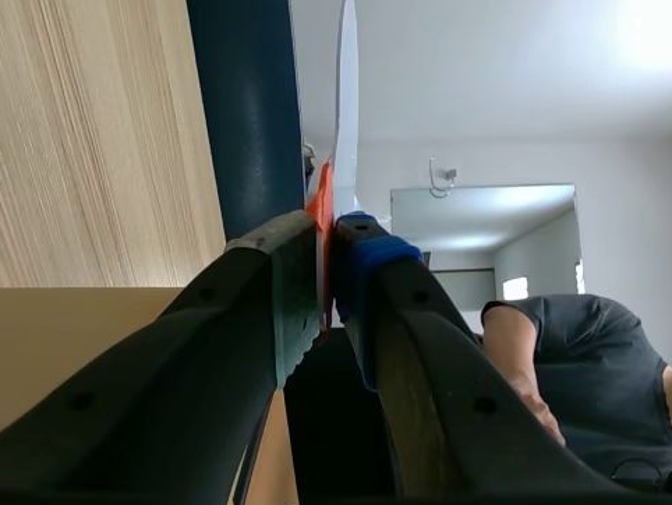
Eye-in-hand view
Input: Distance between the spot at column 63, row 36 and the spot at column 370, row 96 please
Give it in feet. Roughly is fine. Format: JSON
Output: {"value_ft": 6}
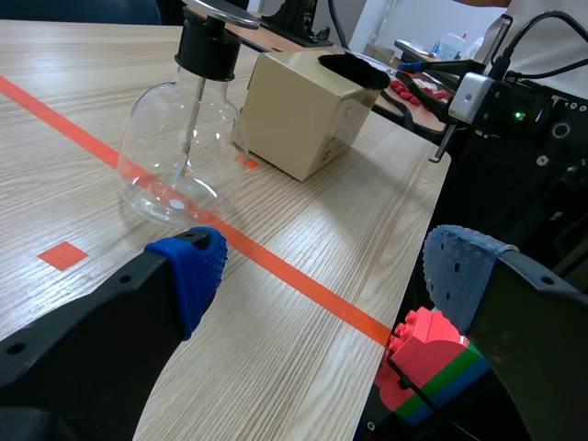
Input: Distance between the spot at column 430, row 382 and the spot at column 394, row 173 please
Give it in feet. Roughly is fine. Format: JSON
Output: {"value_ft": 1}
